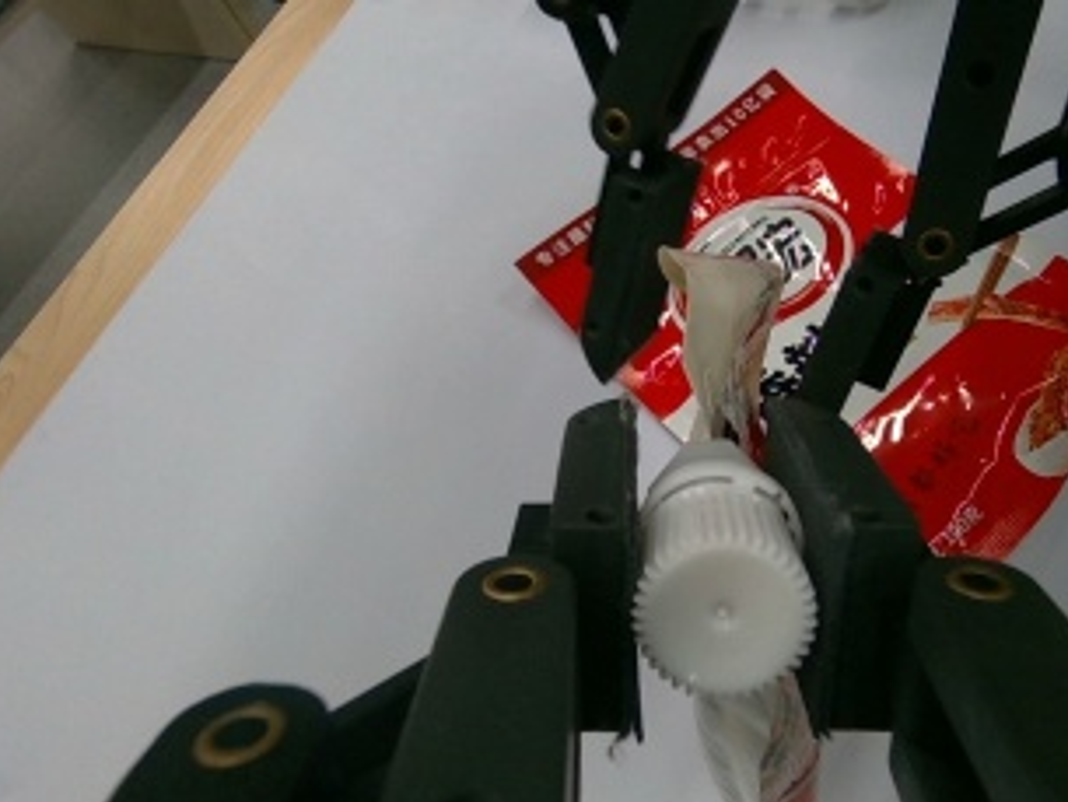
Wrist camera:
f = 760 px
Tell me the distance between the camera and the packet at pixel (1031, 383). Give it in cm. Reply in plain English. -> The distance from the camera to the packet at pixel (1031, 383) is 26.4 cm.
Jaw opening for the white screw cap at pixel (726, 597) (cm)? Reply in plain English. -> The width across the white screw cap at pixel (726, 597) works out to 1.6 cm.
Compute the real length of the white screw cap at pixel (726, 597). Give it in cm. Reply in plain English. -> Based on the photo, the length of the white screw cap at pixel (726, 597) is estimated at 3.0 cm.
